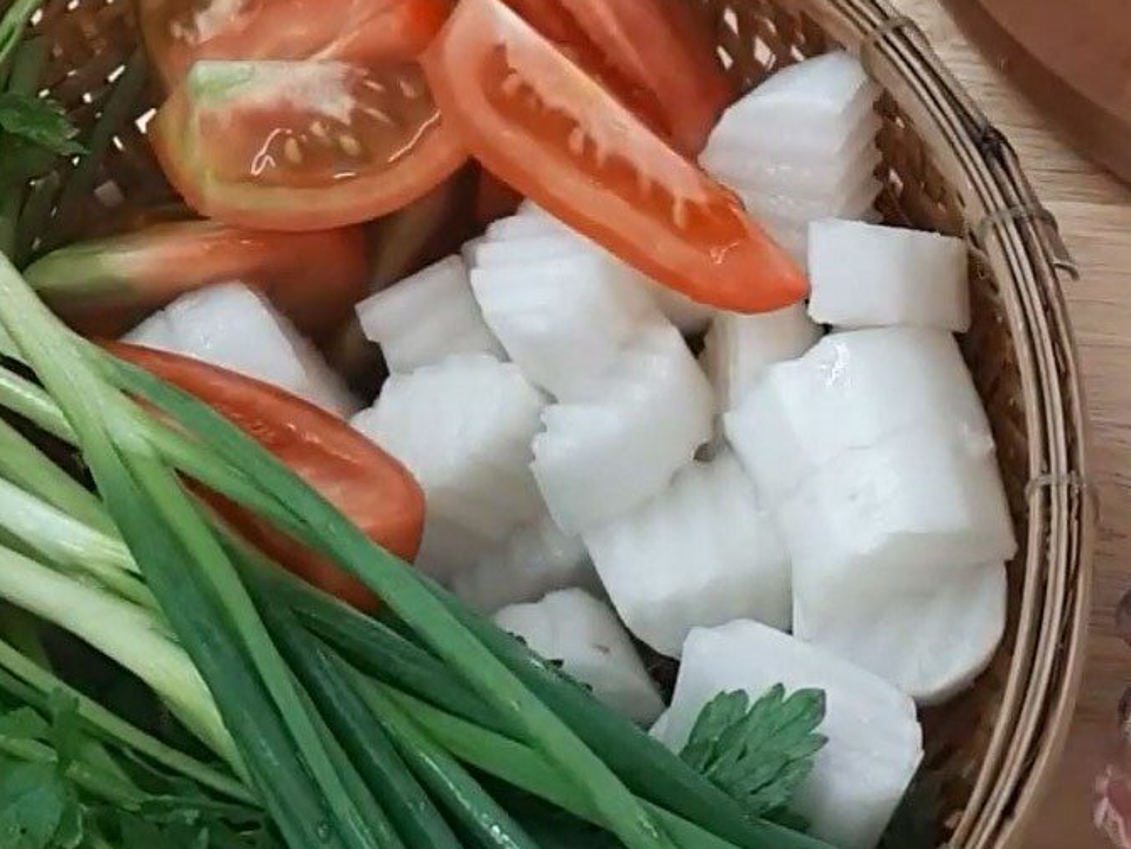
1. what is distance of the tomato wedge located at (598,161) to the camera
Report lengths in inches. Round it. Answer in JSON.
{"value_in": 20}
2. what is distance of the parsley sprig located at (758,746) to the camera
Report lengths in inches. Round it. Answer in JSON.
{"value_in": 18}
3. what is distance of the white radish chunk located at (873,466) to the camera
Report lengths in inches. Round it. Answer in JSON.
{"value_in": 19}
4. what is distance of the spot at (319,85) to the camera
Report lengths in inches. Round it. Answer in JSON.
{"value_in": 21}
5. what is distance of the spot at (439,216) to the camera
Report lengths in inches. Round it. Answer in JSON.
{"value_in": 22}
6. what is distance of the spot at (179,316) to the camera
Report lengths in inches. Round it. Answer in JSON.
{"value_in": 21}
